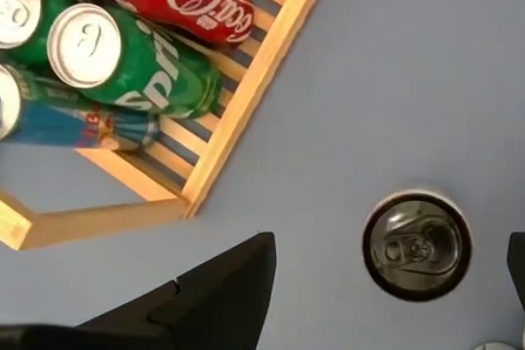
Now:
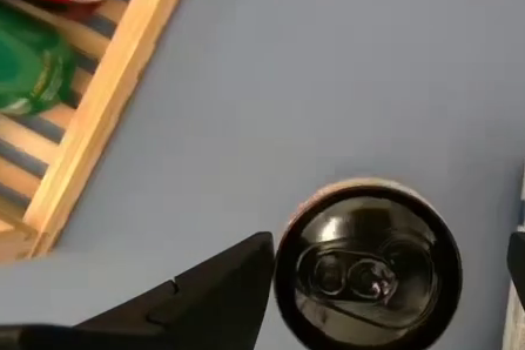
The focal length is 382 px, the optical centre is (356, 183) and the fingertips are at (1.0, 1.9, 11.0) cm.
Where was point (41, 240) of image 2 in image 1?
[192, 207]
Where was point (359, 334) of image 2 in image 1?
[413, 282]
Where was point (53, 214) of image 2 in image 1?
[201, 190]
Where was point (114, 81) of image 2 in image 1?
[248, 98]
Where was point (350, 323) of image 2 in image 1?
[407, 275]
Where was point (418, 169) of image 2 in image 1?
[470, 176]
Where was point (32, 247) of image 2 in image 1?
[186, 211]
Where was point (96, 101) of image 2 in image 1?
[235, 112]
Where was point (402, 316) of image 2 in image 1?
[439, 270]
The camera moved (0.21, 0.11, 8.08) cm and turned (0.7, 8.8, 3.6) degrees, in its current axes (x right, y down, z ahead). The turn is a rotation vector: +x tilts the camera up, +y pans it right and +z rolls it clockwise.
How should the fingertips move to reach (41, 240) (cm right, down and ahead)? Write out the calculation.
Match in image 1: (192, 207)
Lens distortion: small
With the camera's turn undone = (192, 207) rotated by (-0.7, -8.8, -3.6) degrees = (119, 227)
Parallax in x = 119 - 41 = 78 px
Pixels from centre = 119 - 356 = -237 px
Depth = (focal length * move right - pixels from centre * move ahead) / parallax = (382 * 0.21 - (-237) * 8.08) / 78 = (80.22 - (-1914.96)) / 78 = 1995.18 / 78 = 25.6 cm
Right of the camera ≈ -21.5 cm
Down from the camera ≈ 3.8 cm
Offset = (right, down, depth) - fingertips = (-21.5, 3.8, 25.6) - (1.0, 1.9, 11.0) = (-22.5, 1.9, 14.6) cm
Between the fingers? no
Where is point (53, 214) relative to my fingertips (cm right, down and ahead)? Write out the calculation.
Match in image 1: (201, 190)
Lens distortion: small
With the camera's turn undone = (201, 190) rotated by (-0.7, -8.8, -3.6) degrees = (128, 208)
Parallax in x = 128 - 53 = 75 px
Pixels from centre = 128 - 356 = -228 px
Depth = (focal length * move right - pixels from centre * move ahead) / parallax = (382 * 0.21 - (-228) * 8.08) / 75 = (80.22 - (-1842.24)) / 75 = 1922.46 / 75 = 25.6 cm
Right of the camera ≈ -20.7 cm
Down from the camera ≈ 2.1 cm
Offset = (right, down, depth) - fingertips = (-20.7, 2.1, 25.6) - (1.0, 1.9, 11.0) = (-21.7, 0.2, 14.6) cm
Between the fingers? no
